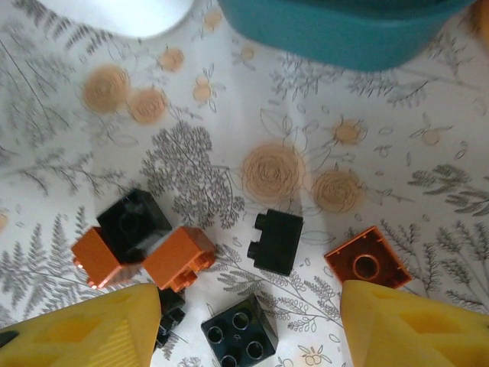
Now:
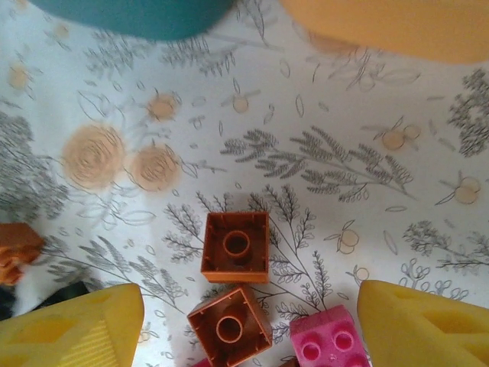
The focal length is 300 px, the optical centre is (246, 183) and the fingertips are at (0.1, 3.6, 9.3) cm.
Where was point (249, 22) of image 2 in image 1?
[441, 59]
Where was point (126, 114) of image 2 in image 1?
[309, 135]
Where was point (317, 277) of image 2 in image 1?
out of view
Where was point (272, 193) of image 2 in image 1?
[463, 230]
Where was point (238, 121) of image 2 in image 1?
[428, 154]
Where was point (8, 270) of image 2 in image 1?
[186, 273]
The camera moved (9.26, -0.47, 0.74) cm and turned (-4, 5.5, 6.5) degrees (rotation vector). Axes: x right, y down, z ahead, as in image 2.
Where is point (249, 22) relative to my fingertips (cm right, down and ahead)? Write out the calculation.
In image 1: (441, 59)
Lens distortion: small
Without the rotation = (441, 59) rotated by (4, -5.5, -6.5) degrees = (392, 22)
Shift in x = 392 - 249 = 143 px
Pixels from centre = 392 - 246 = 146 px
Depth = (focal length * move right - pixels from centre * move ahead) / shift = (300 * 9.26 - 146 * 0.74) / 143 = (2778 - 108.04) / 143 = 2669.96 / 143 = 18.7 cm
Right of the camera = (x - centre x) * depth / focal length = (249 - 246) * 18.7 / 300 = 0.2 cm
Down from the camera = (y - centre y) * depth / focal length = (22 - 183) * 18.7 / 300 = -10.0 cm
Offset = (right, down, depth) - fingertips = (0.2, -10.0, 18.7) - (0.1, 3.6, 9.3) = (0.1, -13.6, 9.4) cm
Is that point where the fingertips would close? no
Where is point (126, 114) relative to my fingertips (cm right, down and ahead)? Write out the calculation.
In image 1: (309, 135)
Lens distortion: small
Without the rotation = (309, 135) rotated by (4, -5.5, -6.5) degrees = (273, 109)
Shift in x = 273 - 126 = 147 px
Pixels from centre = 273 - 246 = 27 px
Depth = (focal length * move right - pixels from centre * move ahead) / shift = (300 * 9.26 - 27 * 0.74) / 147 = (2778 - 19.98) / 147 = 2758.02 / 147 = 18.8 cm
Right of the camera = (x - centre x) * depth / focal length = (126 - 246) * 18.8 / 300 = -7.5 cm
Down from the camera = (y - centre y) * depth / focal length = (114 - 183) * 18.8 / 300 = -4.3 cm
Offset = (right, down, depth) - fingertips = (-7.5, -4.3, 18.8) - (0.1, 3.6, 9.3) = (-7.6, -7.9, 9.5) cm
Is that point where the fingertips would close? no
